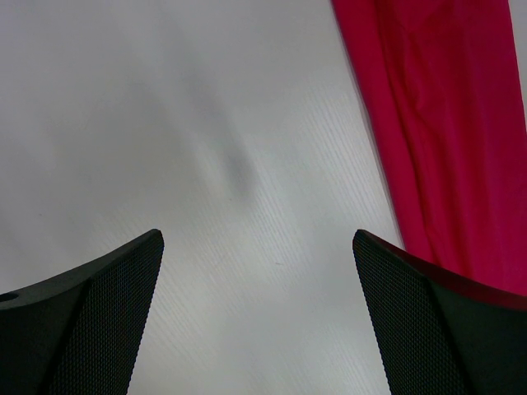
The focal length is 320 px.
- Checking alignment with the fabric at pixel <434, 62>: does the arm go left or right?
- Going by the photo, right.
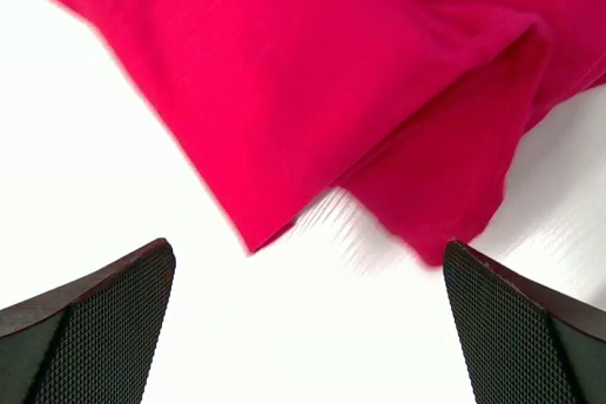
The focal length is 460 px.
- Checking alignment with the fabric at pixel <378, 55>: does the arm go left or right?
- Going by the photo, right.
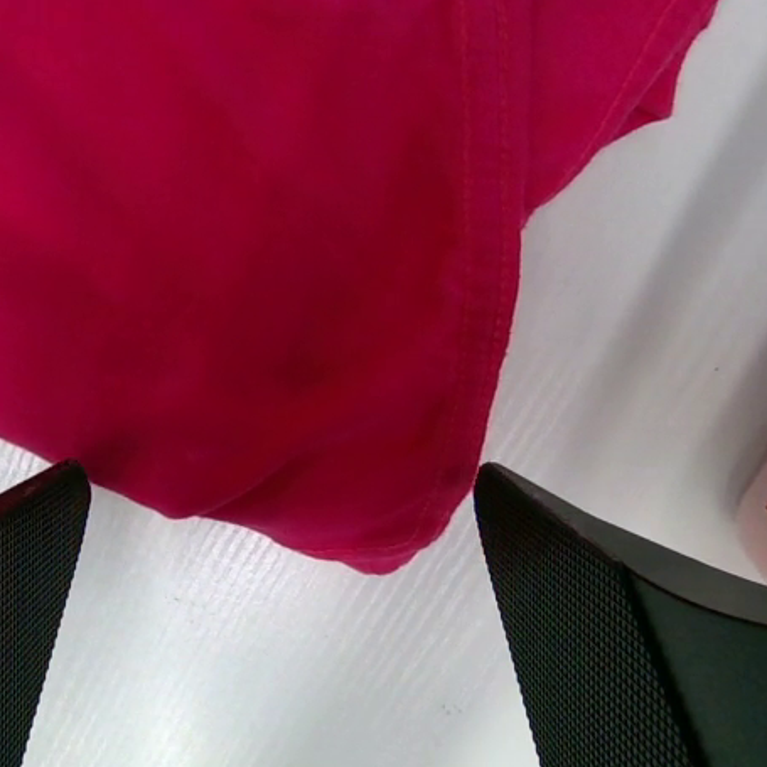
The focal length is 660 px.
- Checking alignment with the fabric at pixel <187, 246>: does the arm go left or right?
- Going by the photo, left.
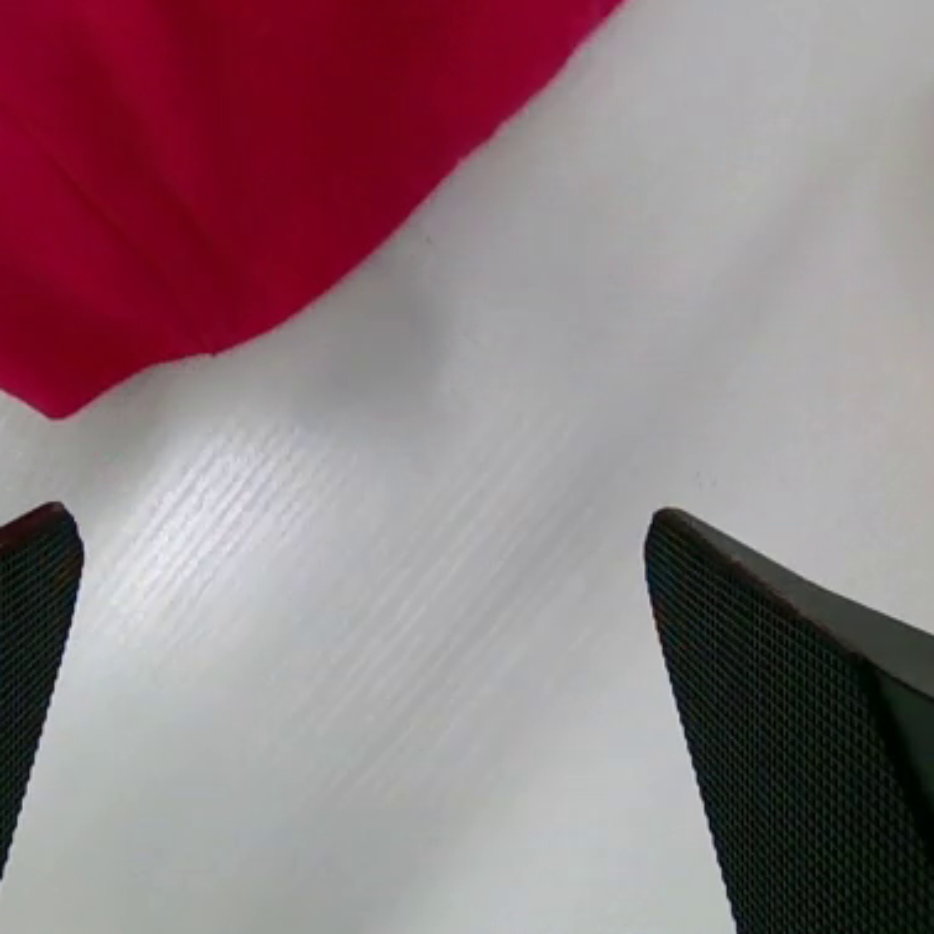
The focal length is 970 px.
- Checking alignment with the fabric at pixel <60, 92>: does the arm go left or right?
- Going by the photo, left.
